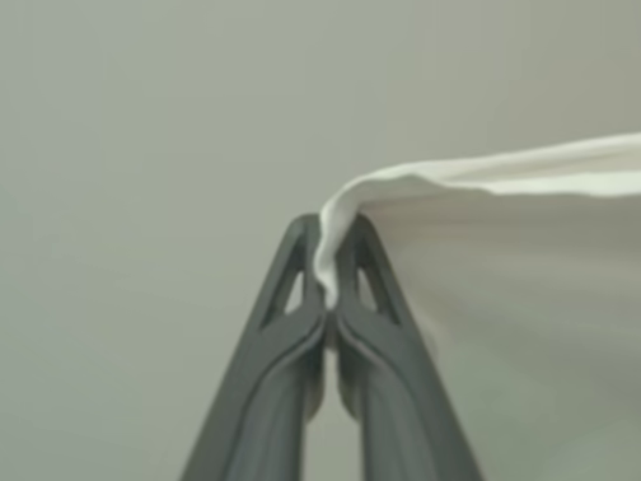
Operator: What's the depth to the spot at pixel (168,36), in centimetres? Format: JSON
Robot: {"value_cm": 35}
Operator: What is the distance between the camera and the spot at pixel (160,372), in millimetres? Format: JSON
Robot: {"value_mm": 389}
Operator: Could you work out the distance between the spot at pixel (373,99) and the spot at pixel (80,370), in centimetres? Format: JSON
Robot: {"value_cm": 24}
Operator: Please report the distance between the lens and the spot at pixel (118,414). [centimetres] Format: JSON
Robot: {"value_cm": 39}
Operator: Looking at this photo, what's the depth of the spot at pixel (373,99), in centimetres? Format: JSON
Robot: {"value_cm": 37}
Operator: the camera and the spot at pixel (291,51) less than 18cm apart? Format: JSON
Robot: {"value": false}
